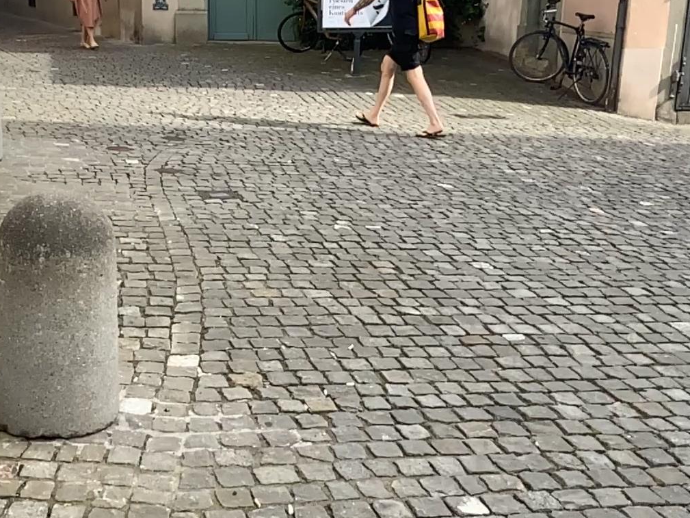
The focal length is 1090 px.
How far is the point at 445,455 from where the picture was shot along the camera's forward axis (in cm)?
322

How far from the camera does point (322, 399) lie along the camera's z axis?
3538mm

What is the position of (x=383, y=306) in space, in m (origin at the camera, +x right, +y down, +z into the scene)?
(0.16, 0.20, 4.54)

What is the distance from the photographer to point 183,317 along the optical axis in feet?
13.8

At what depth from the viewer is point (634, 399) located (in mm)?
3823

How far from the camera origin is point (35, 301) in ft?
9.75

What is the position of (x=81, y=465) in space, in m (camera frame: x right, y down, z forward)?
(-0.72, 0.56, 2.92)

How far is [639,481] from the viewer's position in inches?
126

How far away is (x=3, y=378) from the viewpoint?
305 centimetres

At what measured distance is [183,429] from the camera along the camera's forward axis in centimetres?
321

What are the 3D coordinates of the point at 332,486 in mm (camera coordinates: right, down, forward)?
(-35, 614, 2954)

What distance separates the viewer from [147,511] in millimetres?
2723
